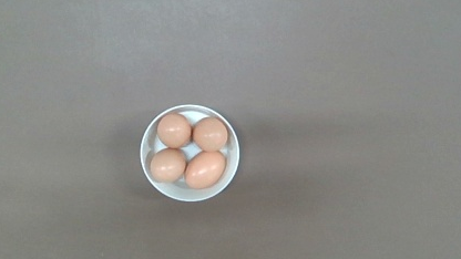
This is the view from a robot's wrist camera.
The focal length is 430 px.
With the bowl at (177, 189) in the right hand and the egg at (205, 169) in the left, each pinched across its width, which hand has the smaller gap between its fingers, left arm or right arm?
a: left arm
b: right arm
a
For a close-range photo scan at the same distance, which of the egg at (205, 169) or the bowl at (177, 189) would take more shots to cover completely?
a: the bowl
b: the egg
a
